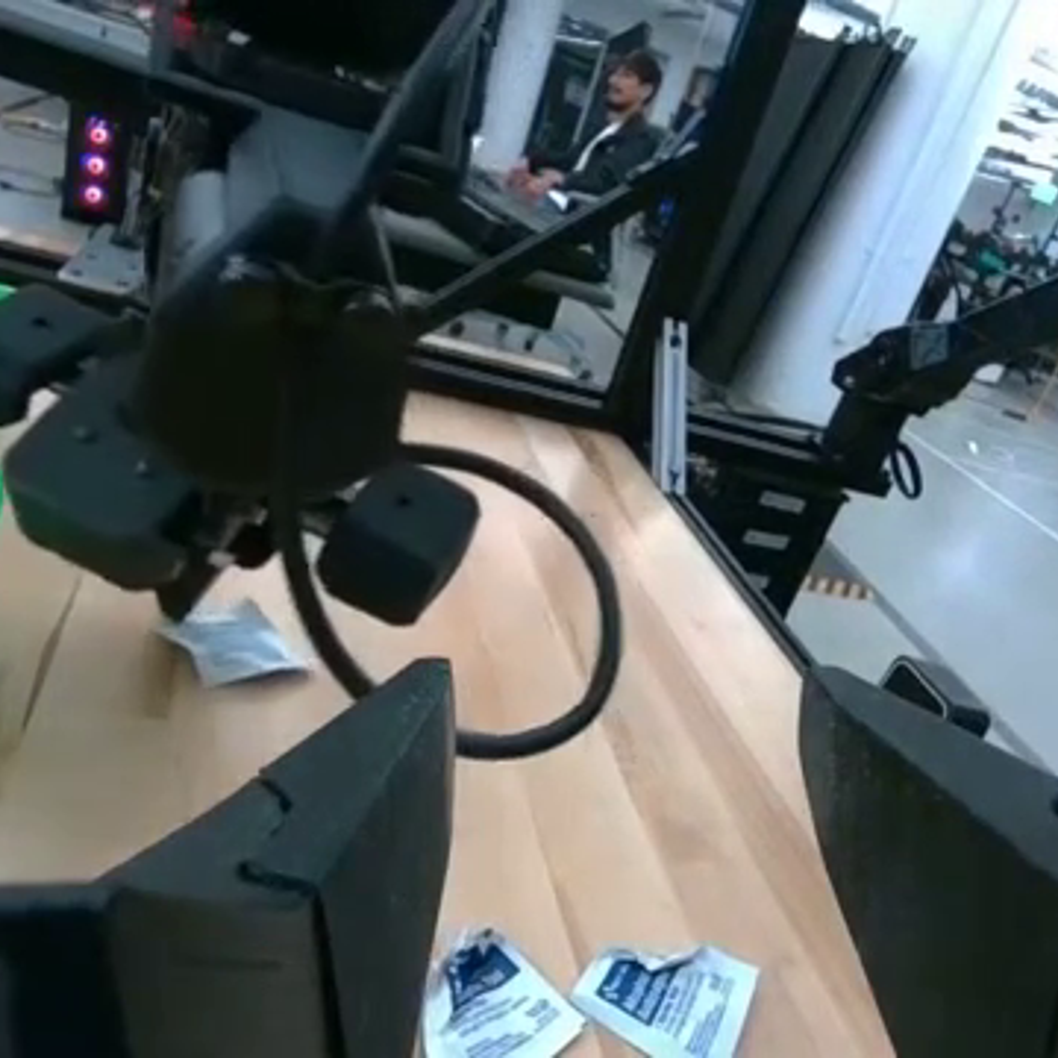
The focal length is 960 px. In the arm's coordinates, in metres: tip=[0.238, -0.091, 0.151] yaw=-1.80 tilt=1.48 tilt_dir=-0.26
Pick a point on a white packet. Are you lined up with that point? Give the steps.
White packet: at (671, 1003)
Spot straight below the gripper: below the image
Error right in the image ≈ 0.084 m
Error up in the image ≈ 0.111 m
Image right, in the arm's axes = (cos(yaw), sin(yaw)) = (cos(-1.80), sin(-1.80)) = (-0.227, -0.974)
Image up, in the arm's axes = (-sin(yaw), cos(yaw)) = (0.974, -0.227)
Move = error right * image right + error up * image up = 0.084 * (-0.227, -0.974) + 0.111 * (0.974, -0.227) = (0.089, -0.107) m
Goal = tip + move = (0.238, -0.091) + (0.089, -0.107) = (0.327, -0.198) m
Length of the move = sqrt(0.089^2 + (-0.107)^2) = 0.139 m
Lined up (within 0.02 m)? 0.139 >= 0.02, so no
